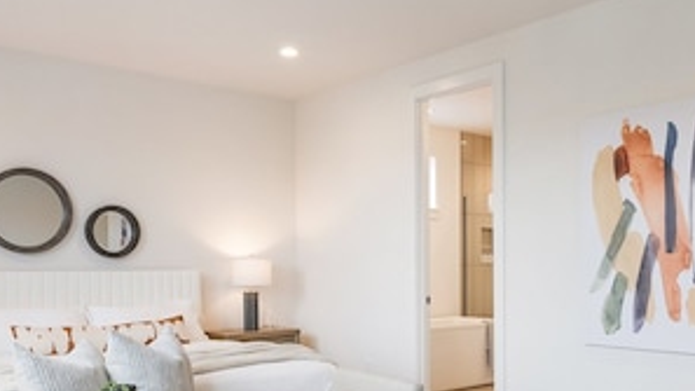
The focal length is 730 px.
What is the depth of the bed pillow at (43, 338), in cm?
417.2
